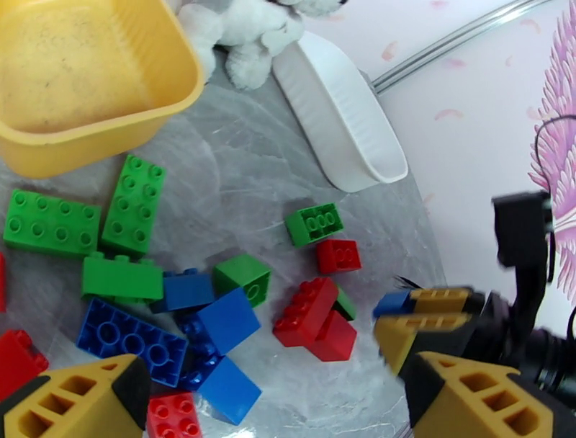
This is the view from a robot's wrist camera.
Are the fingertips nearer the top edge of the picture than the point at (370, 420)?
Yes.
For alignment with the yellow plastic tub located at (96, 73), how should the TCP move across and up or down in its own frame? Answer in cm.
The alignment correction needed for the yellow plastic tub located at (96, 73) in the gripper frame is 15.7 centimeters left and 11.0 centimeters up.
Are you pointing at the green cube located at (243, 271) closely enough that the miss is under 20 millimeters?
no
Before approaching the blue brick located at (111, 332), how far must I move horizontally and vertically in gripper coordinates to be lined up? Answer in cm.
The in-plane displacement from the gripper axis to the blue brick located at (111, 332) amounts to 9.7 centimeters left and 3.4 centimeters down.
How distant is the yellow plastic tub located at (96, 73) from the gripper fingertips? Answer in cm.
About 25.9 centimeters from the yellow plastic tub located at (96, 73).
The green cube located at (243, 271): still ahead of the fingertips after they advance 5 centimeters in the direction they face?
yes
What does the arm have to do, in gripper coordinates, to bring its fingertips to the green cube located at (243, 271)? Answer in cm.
Using the gripper's own axes, the move from the fingertips to the green cube located at (243, 271) is 2.8 centimeters left, 4.2 centimeters down and 11.6 centimeters forward.
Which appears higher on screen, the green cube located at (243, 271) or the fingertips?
In the photo, the green cube located at (243, 271) appears higher than the fingertips.
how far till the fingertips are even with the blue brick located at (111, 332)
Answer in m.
About 0.041 meters.
